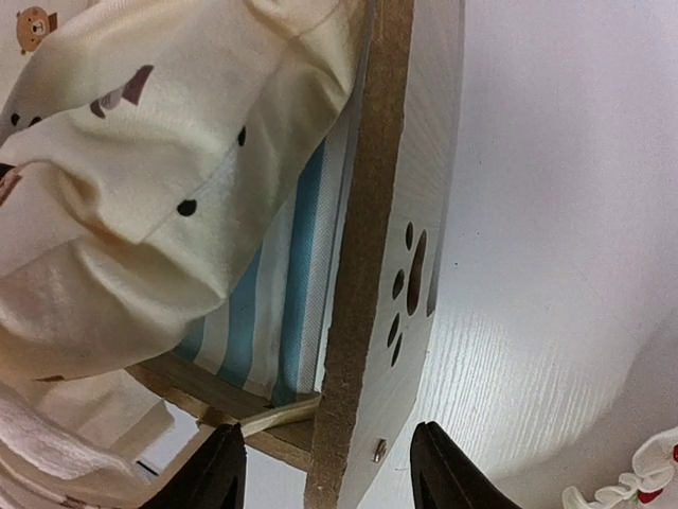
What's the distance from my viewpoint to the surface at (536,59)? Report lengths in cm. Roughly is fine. around 20 cm
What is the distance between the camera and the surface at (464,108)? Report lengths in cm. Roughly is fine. around 22 cm
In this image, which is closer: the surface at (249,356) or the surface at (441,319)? the surface at (249,356)
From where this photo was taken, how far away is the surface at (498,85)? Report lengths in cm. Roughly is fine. around 21 cm
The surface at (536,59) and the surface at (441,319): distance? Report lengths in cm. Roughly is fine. around 19 cm
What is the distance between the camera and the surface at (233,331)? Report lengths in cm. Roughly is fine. around 19 cm
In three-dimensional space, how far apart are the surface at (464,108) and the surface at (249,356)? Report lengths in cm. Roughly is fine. around 20 cm
